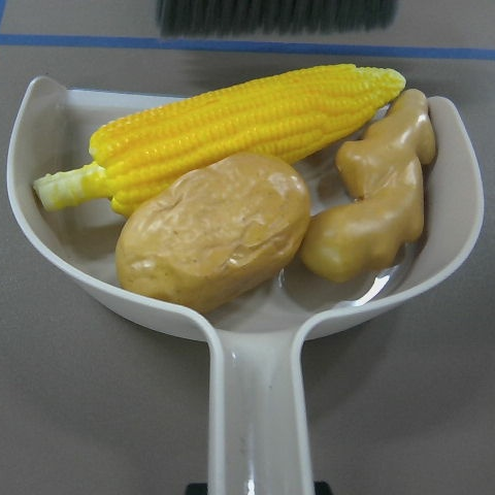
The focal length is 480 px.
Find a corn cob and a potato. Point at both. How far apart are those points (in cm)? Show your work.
Corn cob: pixel (286, 116), depth: about 23.2 cm
Potato: pixel (221, 231), depth: about 19.8 cm
Gap across the image: about 6.5 cm
Depth gap = 23.2 - 19.8 = 3.4 cm
Distance = sqrt(gap across the image^2 + depth gap^2) = sqrt(6.5^2 + 3.4^2) = 7.3 cm
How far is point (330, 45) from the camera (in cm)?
32.7
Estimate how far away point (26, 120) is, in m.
0.242
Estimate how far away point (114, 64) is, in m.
0.307
